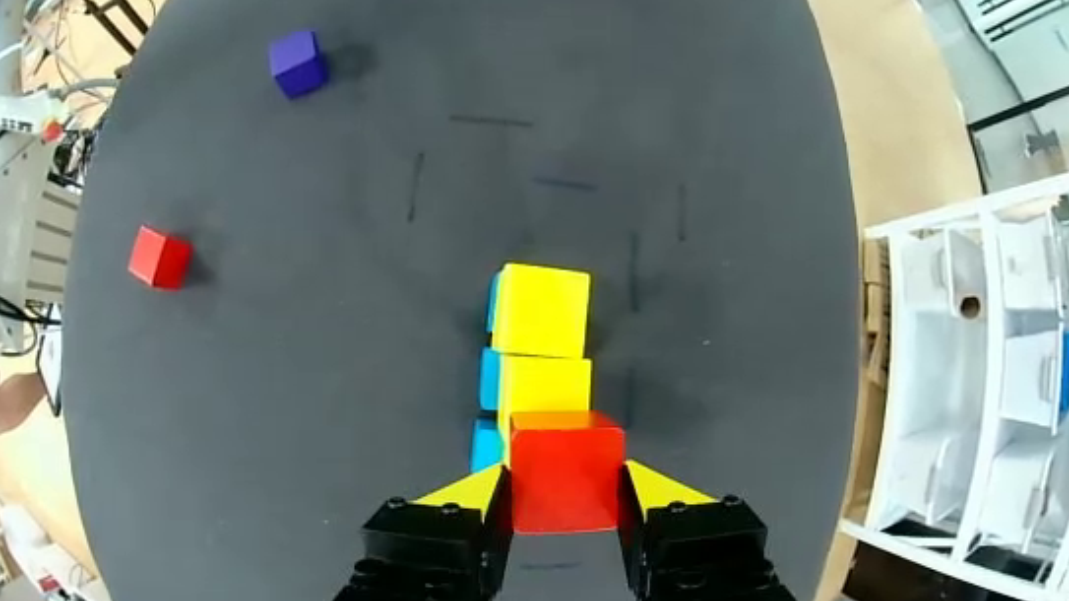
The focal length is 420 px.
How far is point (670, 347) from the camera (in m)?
0.248
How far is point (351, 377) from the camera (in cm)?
20.1
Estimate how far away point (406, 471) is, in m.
0.206
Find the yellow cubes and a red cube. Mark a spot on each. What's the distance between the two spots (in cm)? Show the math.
Yellow cubes: at (542, 308), depth ≈ 14.1 cm
Red cube: at (564, 471), depth ≈ 10.3 cm
Gap in the image plane ≈ 4.4 cm
Depth gap = 14.1 − 10.3 = 3.8 cm
Straight-line distance = √(gap in the image plane² + depth gap²) = √(4.4² + 3.8²) = 5.8 cm
